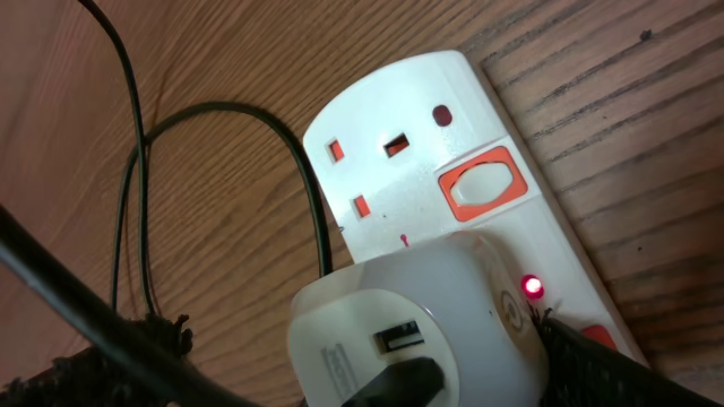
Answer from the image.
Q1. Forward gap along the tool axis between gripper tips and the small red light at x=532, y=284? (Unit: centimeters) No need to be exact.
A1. about 1 centimeter

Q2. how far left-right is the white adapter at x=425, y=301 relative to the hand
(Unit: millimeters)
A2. right 15 millimeters

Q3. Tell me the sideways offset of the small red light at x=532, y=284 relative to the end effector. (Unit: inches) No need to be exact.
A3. right 2 inches

